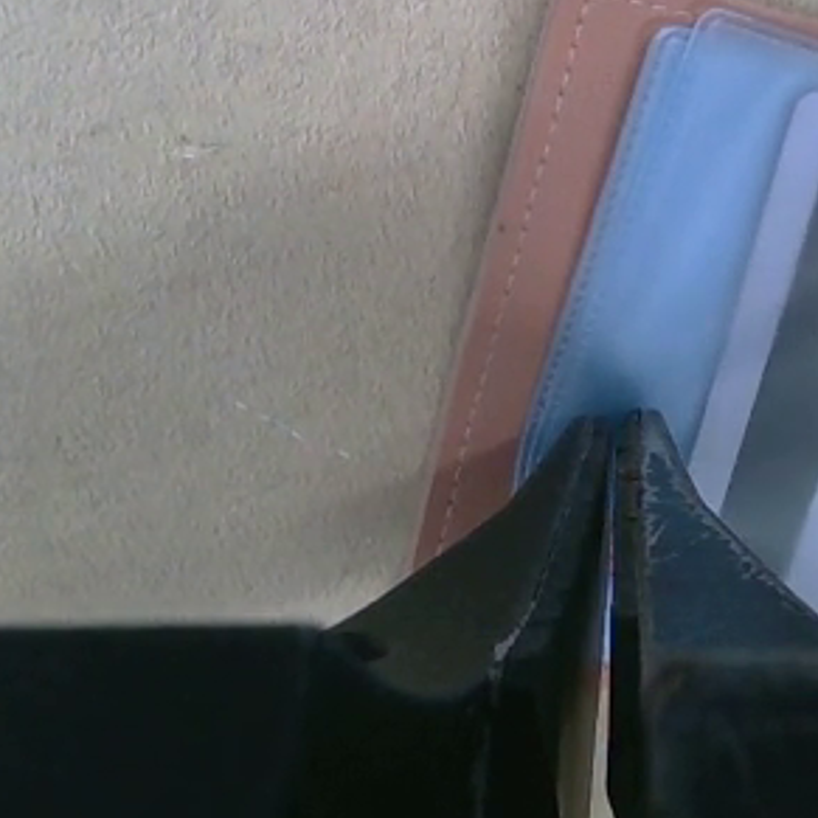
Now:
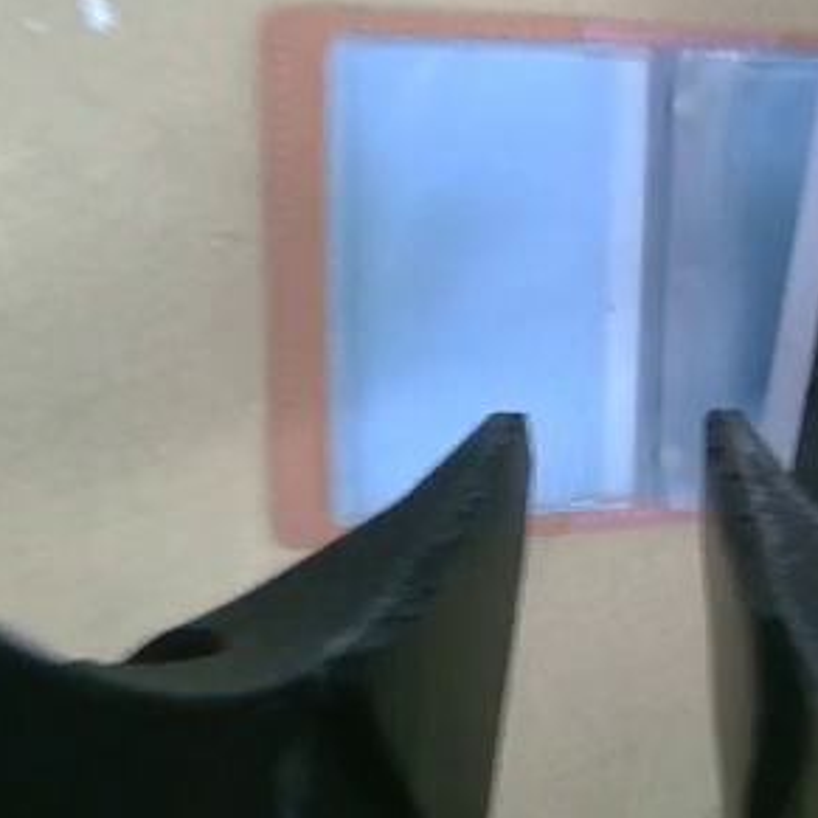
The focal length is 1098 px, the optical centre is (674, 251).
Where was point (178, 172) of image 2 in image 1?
[115, 31]
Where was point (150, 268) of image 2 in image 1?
[67, 186]
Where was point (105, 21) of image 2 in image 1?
out of view
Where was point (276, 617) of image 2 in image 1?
on the gripper
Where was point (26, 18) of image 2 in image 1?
out of view
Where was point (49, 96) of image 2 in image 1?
out of view
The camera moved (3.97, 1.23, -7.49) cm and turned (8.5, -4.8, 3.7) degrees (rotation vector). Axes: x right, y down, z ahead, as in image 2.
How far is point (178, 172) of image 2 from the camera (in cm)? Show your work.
In image 1: (115, 31)
Lens distortion: small
With the camera's turn undone = (115, 31) rotated by (-8.5, 4.8, -3.7) degrees = (227, 233)
Shift in y = 233 - 172 = 61 px
Pixels from centre = 233 - 251 = -18 px
Depth = (focal length * move down - pixels from centre * move ahead) / shift = (1098 * 1.23 - (-18) * (-7.49)) / 61 = (1350.54 - 134.82) / 61 = 1215.72 / 61 = 19.9 cm
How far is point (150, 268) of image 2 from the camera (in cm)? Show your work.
In image 1: (67, 186)
Lens distortion: small
With the camera's turn undone = (67, 186) rotated by (-8.5, 4.8, -3.7) degrees = (182, 384)
Shift in y = 384 - 268 = 116 px
Pixels from centre = 384 - 251 = 133 px
Depth = (focal length * move down - pixels from centre * move ahead) / shift = (1098 * 1.23 - 133 * (-7.49)) / 116 = (1350.54 - (-996.17)) / 116 = 2346.71 / 116 = 20.2 cm
